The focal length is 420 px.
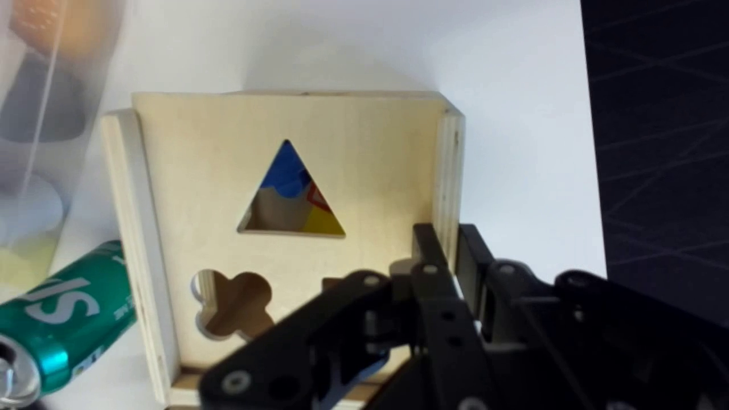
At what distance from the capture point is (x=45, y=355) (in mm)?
236

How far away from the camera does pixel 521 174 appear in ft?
0.95

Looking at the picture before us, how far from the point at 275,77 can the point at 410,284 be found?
21.2 cm

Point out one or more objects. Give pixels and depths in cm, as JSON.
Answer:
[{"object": "box", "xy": [371, 165], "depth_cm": 16.1}, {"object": "can", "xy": [68, 319], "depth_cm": 25.6}]

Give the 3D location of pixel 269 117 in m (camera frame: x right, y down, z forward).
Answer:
(-0.038, -0.035, 0.163)

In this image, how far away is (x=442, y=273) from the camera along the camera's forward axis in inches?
4.97

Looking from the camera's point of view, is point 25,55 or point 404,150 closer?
point 404,150

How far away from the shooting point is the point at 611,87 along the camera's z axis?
948 mm

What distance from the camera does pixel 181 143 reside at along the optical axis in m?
0.17

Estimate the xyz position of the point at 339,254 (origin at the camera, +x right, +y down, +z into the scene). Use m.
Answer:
(-0.012, 0.020, 0.177)

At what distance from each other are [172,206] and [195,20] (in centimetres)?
16.4

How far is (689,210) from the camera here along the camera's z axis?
1.02m

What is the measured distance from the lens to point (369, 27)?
27.0 cm

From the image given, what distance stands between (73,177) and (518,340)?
0.34m

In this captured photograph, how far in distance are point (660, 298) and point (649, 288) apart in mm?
41

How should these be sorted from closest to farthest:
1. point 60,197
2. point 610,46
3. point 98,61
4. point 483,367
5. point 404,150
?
point 483,367 → point 404,150 → point 98,61 → point 60,197 → point 610,46

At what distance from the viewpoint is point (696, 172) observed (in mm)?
987

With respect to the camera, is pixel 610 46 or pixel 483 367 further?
pixel 610 46
